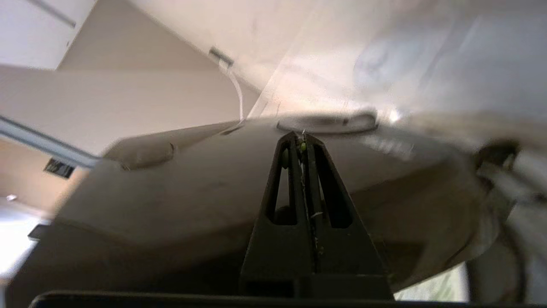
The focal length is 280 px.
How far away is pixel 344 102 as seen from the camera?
2.202 ft

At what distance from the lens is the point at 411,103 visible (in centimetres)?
47.1

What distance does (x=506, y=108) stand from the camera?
338 mm

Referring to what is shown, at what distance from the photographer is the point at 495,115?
0.363 metres

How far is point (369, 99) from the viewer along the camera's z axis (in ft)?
1.859

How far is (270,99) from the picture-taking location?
1096mm

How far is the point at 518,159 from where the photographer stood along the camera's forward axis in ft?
1.147

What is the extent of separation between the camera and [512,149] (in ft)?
1.188

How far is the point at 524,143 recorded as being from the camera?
1.162 ft
